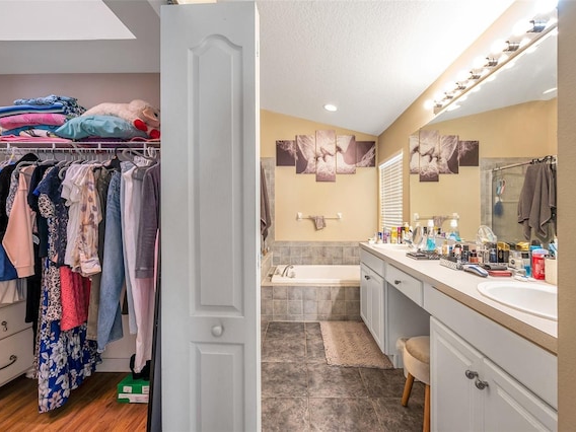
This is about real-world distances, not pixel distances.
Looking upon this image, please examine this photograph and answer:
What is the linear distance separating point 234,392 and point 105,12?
2.32 metres

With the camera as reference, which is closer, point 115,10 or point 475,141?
point 115,10

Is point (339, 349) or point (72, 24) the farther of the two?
point (339, 349)

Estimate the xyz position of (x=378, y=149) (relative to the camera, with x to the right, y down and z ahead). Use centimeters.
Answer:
(142, -103, 367)

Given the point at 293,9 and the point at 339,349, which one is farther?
the point at 339,349

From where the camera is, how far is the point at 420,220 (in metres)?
2.34

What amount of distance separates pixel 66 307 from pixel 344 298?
7.92 ft

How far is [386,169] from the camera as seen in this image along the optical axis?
3.39 m

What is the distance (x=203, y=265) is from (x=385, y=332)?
66.1 inches

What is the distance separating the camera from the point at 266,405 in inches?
63.0

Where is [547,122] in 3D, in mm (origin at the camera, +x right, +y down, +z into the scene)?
(1241, -448, 1091)

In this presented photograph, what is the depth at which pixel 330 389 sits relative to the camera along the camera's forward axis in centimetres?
172

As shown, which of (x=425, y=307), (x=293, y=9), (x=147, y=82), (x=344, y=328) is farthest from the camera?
(x=344, y=328)

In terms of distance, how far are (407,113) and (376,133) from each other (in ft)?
3.14

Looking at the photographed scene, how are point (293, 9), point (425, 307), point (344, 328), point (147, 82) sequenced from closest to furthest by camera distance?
1. point (425, 307)
2. point (293, 9)
3. point (147, 82)
4. point (344, 328)

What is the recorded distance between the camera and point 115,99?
6.53 ft

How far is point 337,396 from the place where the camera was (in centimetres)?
166

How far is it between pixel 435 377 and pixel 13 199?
8.19 feet

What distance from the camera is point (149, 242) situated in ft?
3.99

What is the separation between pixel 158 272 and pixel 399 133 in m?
2.91

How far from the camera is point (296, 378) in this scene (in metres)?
1.85

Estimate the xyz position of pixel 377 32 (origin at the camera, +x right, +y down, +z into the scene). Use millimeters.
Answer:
(614, -1241, 1606)

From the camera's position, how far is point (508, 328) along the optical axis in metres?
0.73
